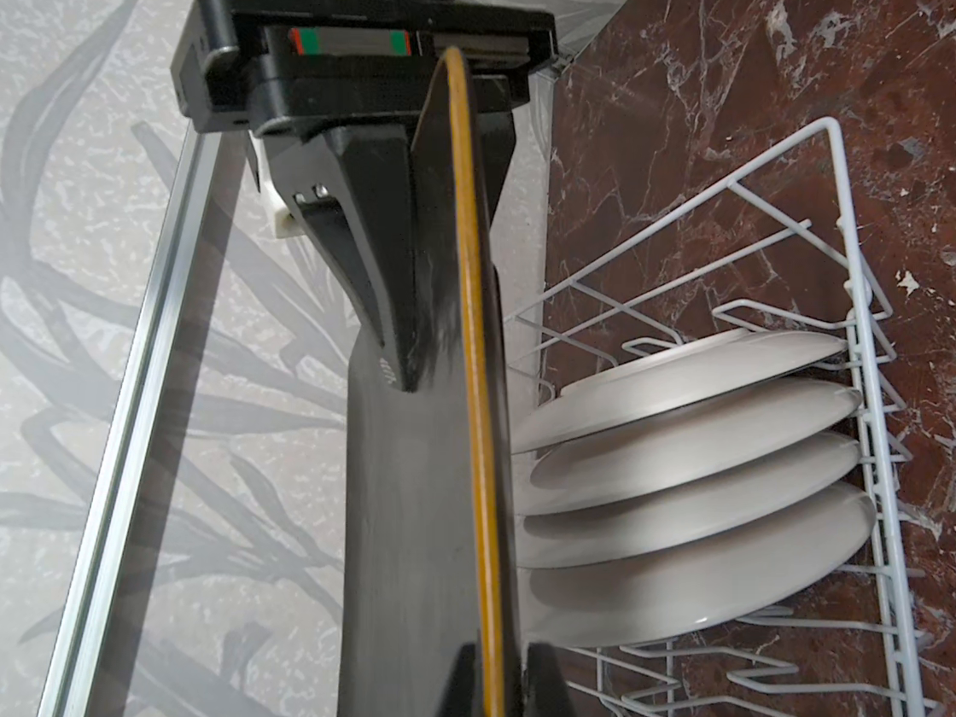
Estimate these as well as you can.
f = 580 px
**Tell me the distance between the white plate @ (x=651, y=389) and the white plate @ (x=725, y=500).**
5.4 centimetres

